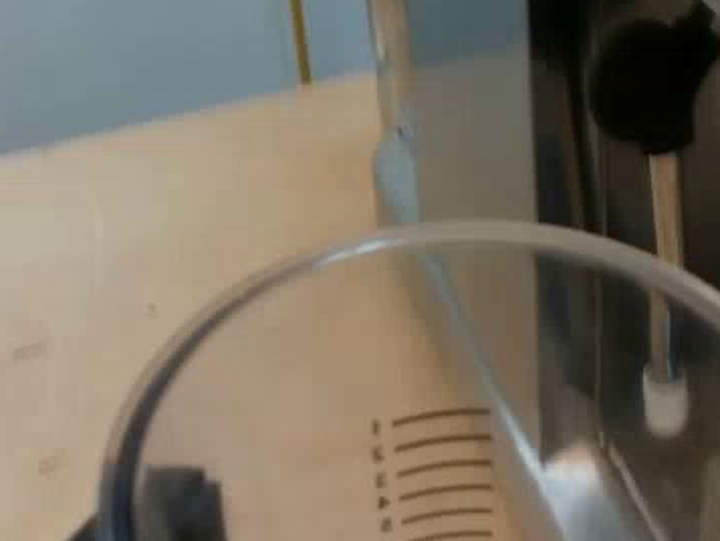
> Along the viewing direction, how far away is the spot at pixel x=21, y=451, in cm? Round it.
45 centimetres
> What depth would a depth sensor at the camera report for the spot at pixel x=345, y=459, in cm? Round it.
12 centimetres
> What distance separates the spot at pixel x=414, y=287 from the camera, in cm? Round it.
12 centimetres
